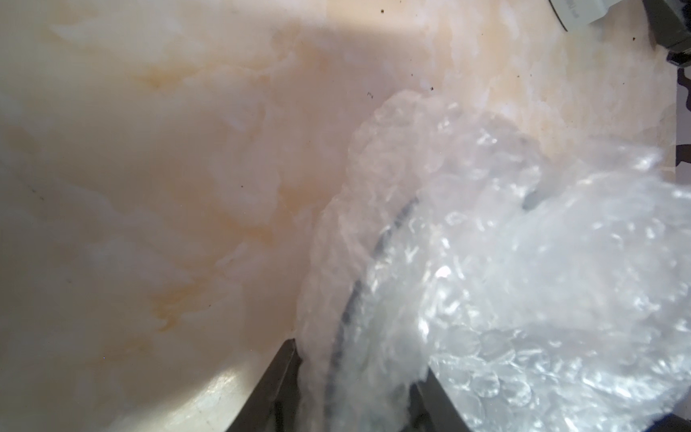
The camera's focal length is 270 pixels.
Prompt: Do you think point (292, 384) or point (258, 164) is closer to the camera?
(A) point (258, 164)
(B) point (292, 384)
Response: B

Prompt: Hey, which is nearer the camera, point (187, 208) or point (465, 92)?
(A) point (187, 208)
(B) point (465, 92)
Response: A

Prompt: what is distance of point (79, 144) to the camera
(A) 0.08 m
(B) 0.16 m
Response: A

